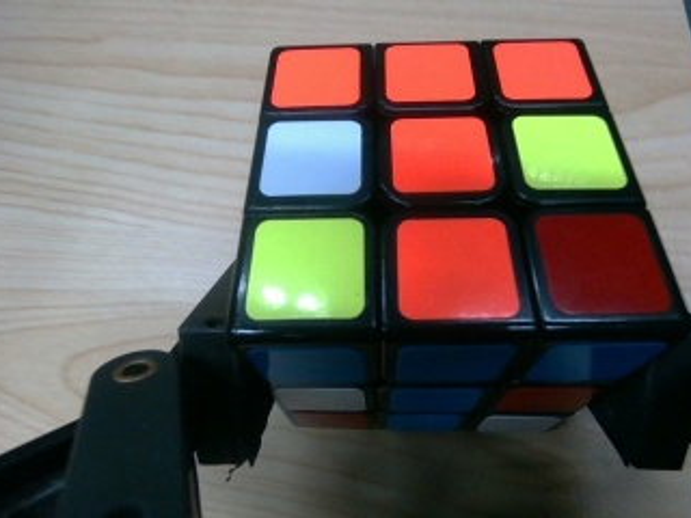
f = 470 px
Prompt: Pick the nearer of the spot at (262, 486) and the spot at (547, 128).
Response: The spot at (547, 128).

Prompt: I need to know: is the spot at (217, 111) over 8 centimeters from the camera?
Response: Yes.

Prompt: What depth would a depth sensor at the camera report for the spot at (206, 471) in cm?
Response: 10.9 centimeters.

Prompt: How far from the camera would you say the spot at (497, 61) is in cm?
Response: 6.6 centimeters.

Prompt: For this image, determine the depth of the spot at (545, 104). (in cm)
Response: 6.1 centimeters.

Prompt: Give the depth of the spot at (476, 396) relative to the camera. (in cm)
Response: 6.8 centimeters.

